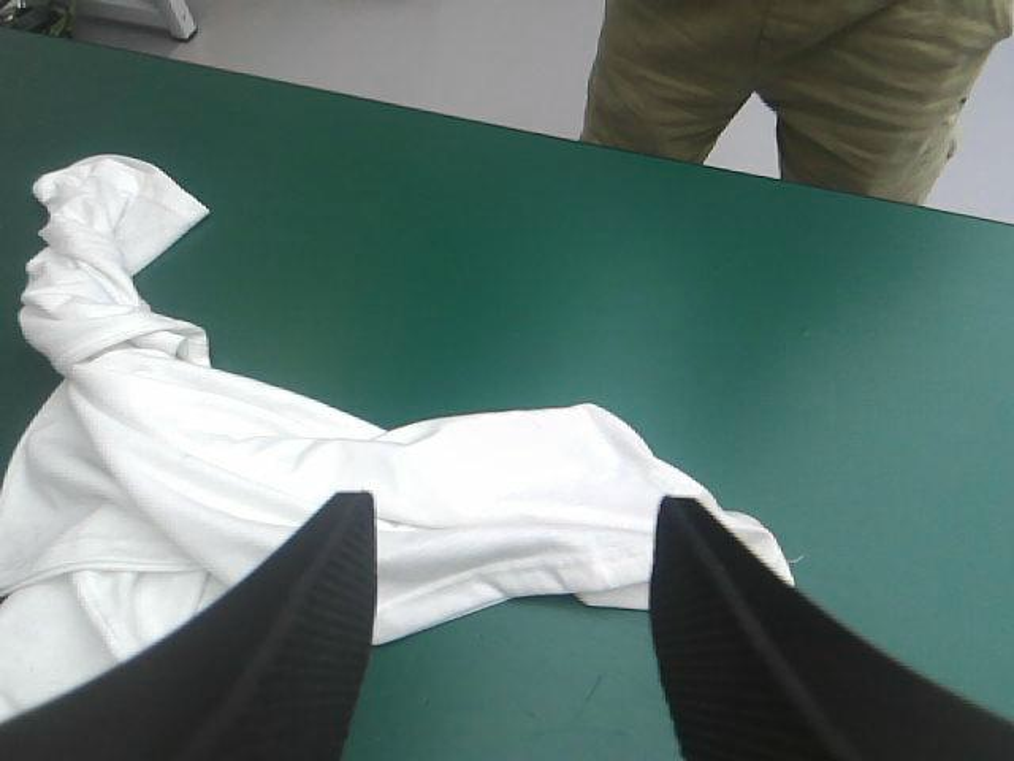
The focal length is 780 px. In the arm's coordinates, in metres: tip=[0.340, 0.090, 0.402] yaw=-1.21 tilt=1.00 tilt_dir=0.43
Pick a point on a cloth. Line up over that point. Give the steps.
Cloth: at (163, 468)
Where the gripper would land: below the picture
Gap right in the picture ~ -0.235 m
Gap up in the picture ~ 0.170 m
Picture right, in the arm's axes = (cos(yaw), sin(yaw)) = (cos(-1.21), sin(-1.21)) = (0.353, -0.936)
Picture up, in the arm's axes = (-sin(yaw), cos(yaw)) = (0.936, 0.353)
Move = gap right * picture right + gap up * picture up = -0.235 * (0.353, -0.936) + 0.170 * (0.936, 0.353) = (0.076, 0.280) m
Target = tip + move = (0.340, 0.090) + (0.076, 0.280) = (0.416, 0.370) m
Distance to move = sqrt(0.076**2 + 0.280**2) = 0.290 m
Lined up before the move (within 0.02 m)? 0.290 >= 0.02, so no
